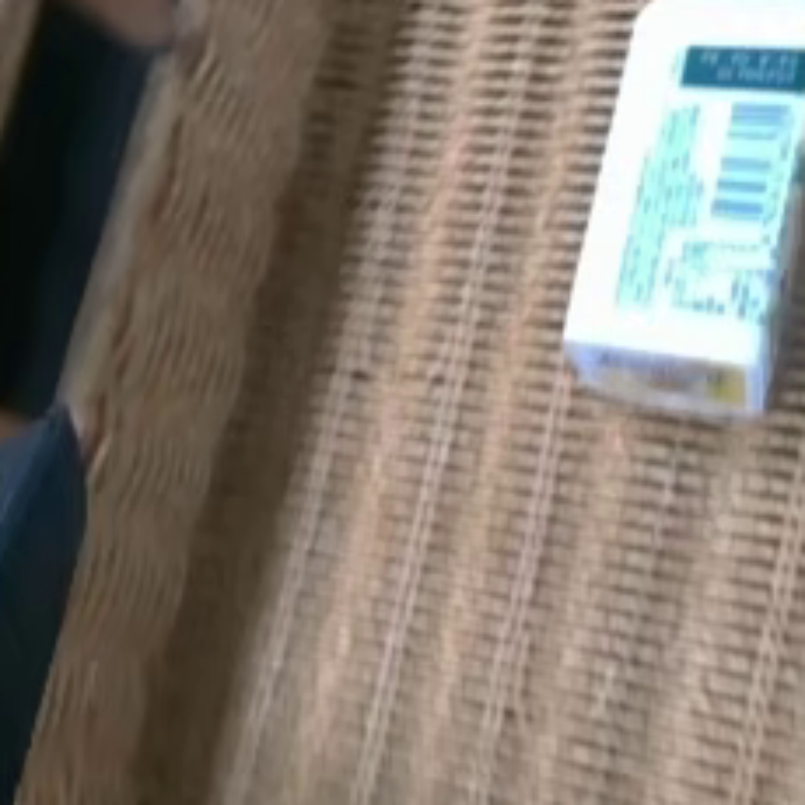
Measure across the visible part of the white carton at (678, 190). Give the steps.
Actual size ≈ 4.1 cm
Endpoints: (599, 176), (795, 212)
Size in pixels = √((795 − 599)² + (212 − 176)²) = 199 px
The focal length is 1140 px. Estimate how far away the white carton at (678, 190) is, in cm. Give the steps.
Distance = focal length × actual size / size in pixels = 1140 × 4.1 / 199 = 23.5 cm
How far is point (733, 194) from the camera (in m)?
0.231
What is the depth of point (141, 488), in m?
0.274
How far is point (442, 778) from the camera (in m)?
0.274
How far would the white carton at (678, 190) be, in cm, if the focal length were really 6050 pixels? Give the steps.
Distance = focal length × actual size / size in pixels = 6050 × 4.1 / 199 = 124.6 cm
